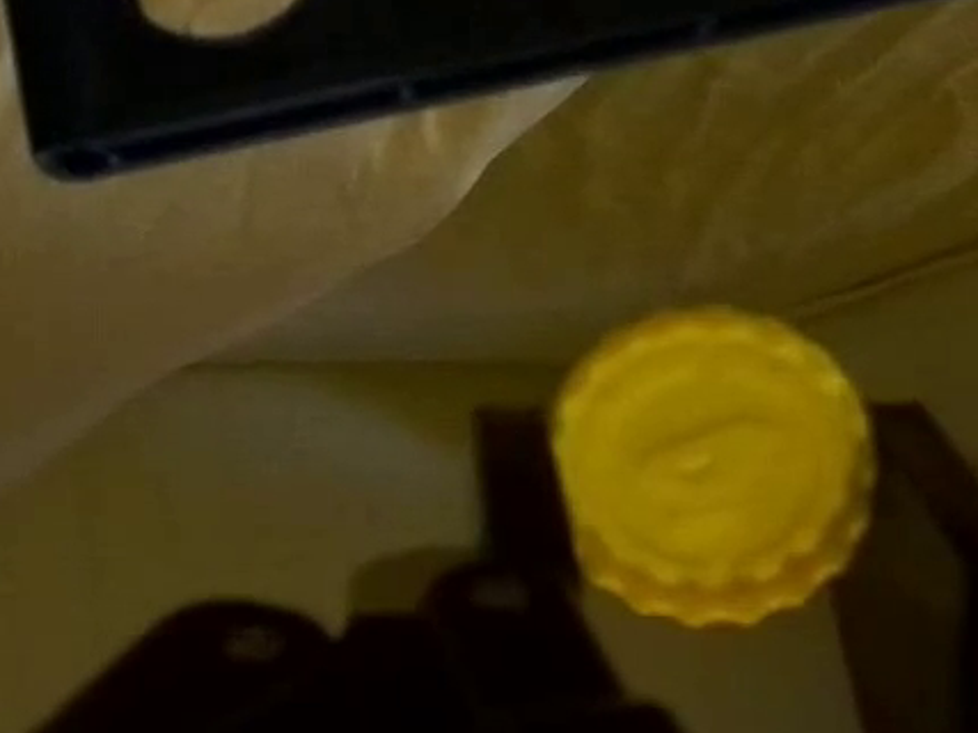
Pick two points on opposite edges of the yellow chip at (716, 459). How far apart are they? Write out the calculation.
True size ≈ 3.0 cm
Edge pixels: (681, 310), (756, 624)
Size in pixels = √((756 − 681)² + (624 − 310)²) = 323 px
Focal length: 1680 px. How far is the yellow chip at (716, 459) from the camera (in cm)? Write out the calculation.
Depth = focal length × true size / size in pixels = 1680 × 3.0 / 323 = 15.6 cm
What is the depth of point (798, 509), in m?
0.15
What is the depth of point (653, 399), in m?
0.16
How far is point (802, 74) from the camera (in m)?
1.02
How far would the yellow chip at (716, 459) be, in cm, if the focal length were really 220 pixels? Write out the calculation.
Depth = focal length × true size / size in pixels = 220 × 3.0 / 323 = 2.0 cm
